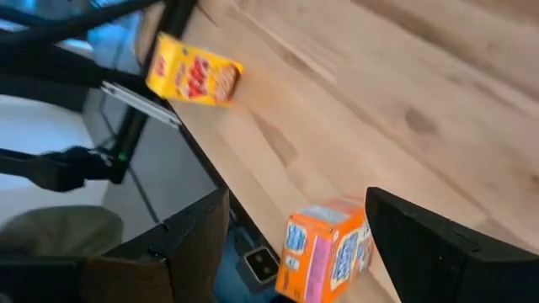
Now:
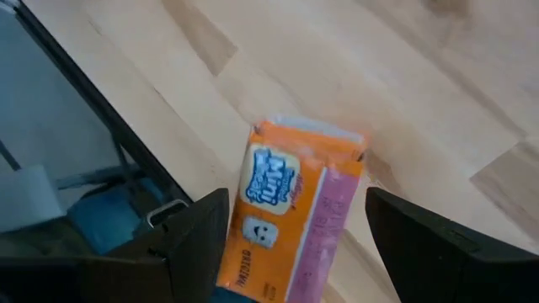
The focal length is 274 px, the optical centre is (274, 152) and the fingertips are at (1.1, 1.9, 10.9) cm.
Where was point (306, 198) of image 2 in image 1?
[309, 248]
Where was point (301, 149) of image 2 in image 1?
[309, 225]
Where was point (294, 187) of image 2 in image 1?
[304, 243]
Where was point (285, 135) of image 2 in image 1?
[302, 218]
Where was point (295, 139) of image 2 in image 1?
[306, 220]
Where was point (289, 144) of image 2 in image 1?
[303, 223]
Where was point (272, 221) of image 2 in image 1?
[298, 257]
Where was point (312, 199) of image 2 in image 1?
[312, 249]
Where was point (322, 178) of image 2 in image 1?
[315, 240]
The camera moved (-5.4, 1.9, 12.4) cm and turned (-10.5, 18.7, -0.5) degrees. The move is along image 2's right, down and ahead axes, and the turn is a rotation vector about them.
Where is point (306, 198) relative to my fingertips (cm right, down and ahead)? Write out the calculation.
Same point in image 1: (309, 248)
Lens distortion: small
Without the rotation = (309, 248) rotated by (10.5, -18.7, 0.5) degrees = (218, 195)
Parallax in x = 218 - 306 = -88 px
Pixels from centre = 218 - 274 = -56 px
Depth = (focal length × move right - pixels from centre × move ahead) / parallax = (274 × (-5.4) - (-56) × 12.4) / (-88) = (-1479.6 - (-694.4)) / (-88) = -785.2 / (-88) = 8.9 cm
Right of the camera = (x - centre x) × depth / focal length = (306 - 274) × 8.9 / 274 = 1.0 cm
Down from the camera = (y - centre y) × depth / focal length = (198 - 152) × 8.9 / 274 = 1.5 cm
From the fingertips = (right, down, depth) - fingertips = (1.0, 1.5, 8.9) - (1.1, 1.9, 10.9) = (-0.1, -0.4, -2.0) cm
Would closing now pinch that exact spot? maybe
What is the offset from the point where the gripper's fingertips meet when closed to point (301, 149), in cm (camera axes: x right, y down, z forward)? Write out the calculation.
Same point in image 1: (309, 225)
Lens distortion: small
Without the rotation = (309, 225) rotated by (10.5, -18.7, 0.5) degrees = (218, 173)
Parallax in x = 218 - 301 = -83 px
Pixels from centre = 218 - 274 = -56 px
Depth = (focal length × move right - pixels from centre × move ahead) / parallax = (274 × (-5.4) - (-56) × 12.4) / (-83) = (-1479.6 - (-694.4)) / (-83) = -785.2 / (-83) = 9.5 cm
Right of the camera = (x - centre x) × depth / focal length = (301 - 274) × 9.5 / 274 = 0.9 cm
Down from the camera = (y - centre y) × depth / focal length = (149 - 152) × 9.5 / 274 = -0.1 cm
From the fingertips = (right, down, depth) - fingertips = (0.9, -0.1, 9.5) - (1.1, 1.9, 10.9) = (-0.2, -2.0, -1.4) cm
Would closing now pinch that exact spot? no
